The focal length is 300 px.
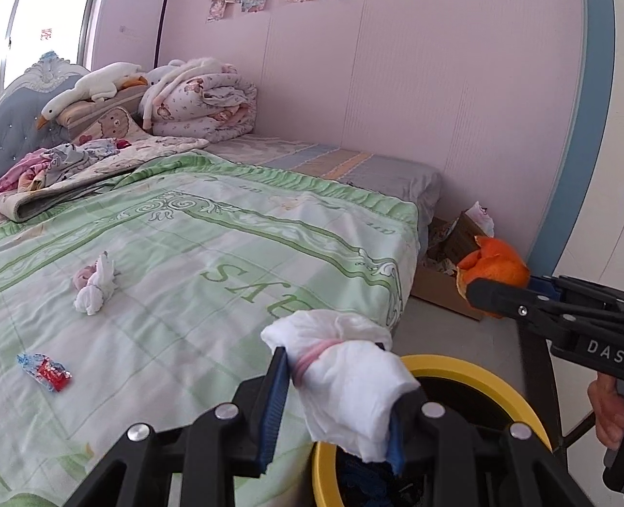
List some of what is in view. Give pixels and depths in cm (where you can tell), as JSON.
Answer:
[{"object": "bed", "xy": [212, 262], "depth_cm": 44.2}, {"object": "red-and-blue wrapper", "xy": [45, 371]}, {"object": "yellow-rimmed trash bin", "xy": [464, 369], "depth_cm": 31.2}, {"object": "crumpled white tissue wad", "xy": [347, 383], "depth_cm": 9.5}]

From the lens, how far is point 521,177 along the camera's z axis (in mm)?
1240

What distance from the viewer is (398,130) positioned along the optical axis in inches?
58.09

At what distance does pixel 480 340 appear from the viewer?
113.0cm

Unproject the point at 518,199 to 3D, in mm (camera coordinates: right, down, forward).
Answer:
(1085, -318, 1291)

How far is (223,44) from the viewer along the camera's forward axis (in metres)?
1.671

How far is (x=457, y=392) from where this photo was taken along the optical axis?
0.313 meters

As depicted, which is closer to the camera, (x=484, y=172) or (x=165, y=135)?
(x=484, y=172)

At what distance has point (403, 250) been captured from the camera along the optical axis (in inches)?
22.97

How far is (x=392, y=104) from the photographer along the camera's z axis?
1.426 m

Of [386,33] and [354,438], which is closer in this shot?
[354,438]

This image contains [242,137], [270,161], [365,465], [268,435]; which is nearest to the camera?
[268,435]

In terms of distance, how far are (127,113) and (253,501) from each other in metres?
1.863

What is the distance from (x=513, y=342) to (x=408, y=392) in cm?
142.8

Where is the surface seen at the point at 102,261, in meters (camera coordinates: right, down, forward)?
(-0.284, 0.003, 0.332)

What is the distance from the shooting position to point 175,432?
7.1 centimetres

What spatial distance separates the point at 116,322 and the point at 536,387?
4.099 feet

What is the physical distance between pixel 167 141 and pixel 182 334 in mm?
1259
